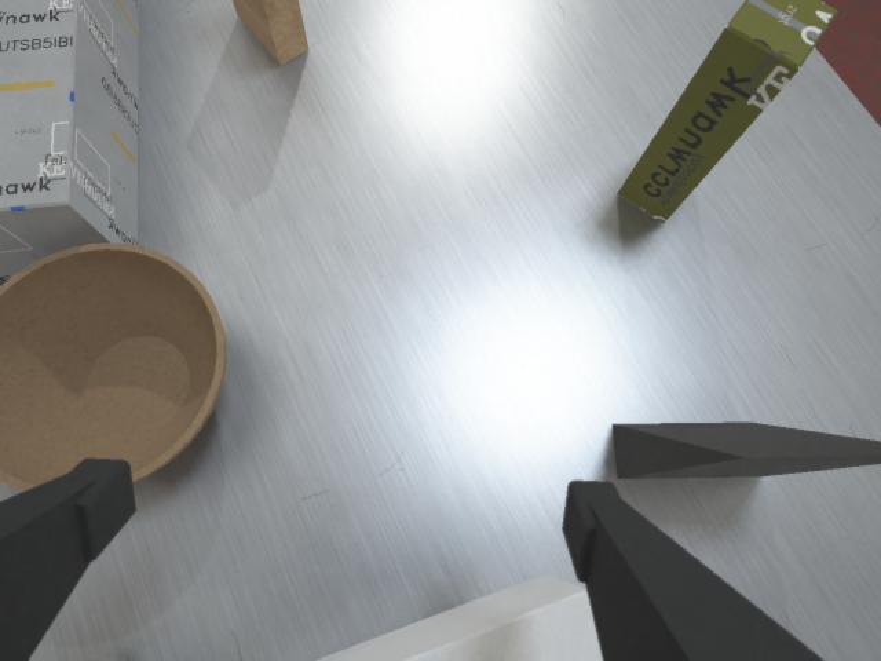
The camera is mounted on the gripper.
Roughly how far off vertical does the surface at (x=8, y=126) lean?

90°

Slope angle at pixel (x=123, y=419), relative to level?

0°

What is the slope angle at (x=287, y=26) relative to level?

90°

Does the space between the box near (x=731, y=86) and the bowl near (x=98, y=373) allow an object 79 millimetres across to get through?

Yep

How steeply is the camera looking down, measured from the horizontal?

72°

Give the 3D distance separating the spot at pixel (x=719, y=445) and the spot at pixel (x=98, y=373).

211 millimetres

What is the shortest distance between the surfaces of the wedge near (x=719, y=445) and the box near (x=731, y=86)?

85 millimetres

